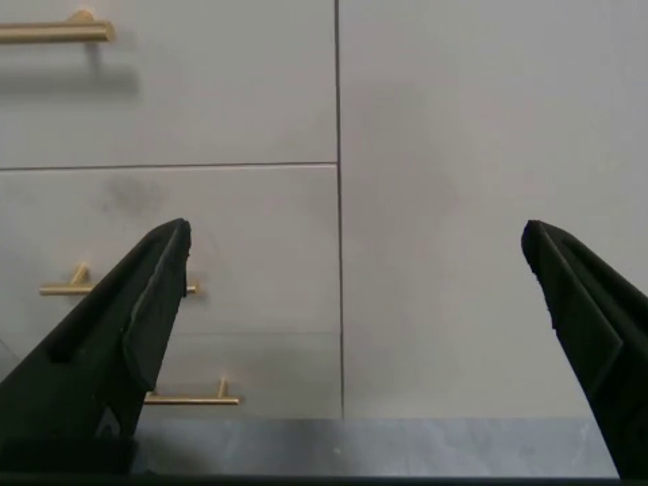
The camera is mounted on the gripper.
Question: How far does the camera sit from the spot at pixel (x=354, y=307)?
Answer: It's roughly 42.3 centimetres from the lens.

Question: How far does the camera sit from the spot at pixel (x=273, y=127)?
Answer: It's roughly 28.7 centimetres from the lens.

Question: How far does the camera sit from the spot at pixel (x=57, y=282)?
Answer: It's roughly 40.6 centimetres from the lens.

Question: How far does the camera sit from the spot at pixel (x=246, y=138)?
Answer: It's roughly 29.3 centimetres from the lens.

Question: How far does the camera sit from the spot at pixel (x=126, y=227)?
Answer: It's roughly 35.3 centimetres from the lens.

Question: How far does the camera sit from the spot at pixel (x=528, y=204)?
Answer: It's roughly 33.0 centimetres from the lens.

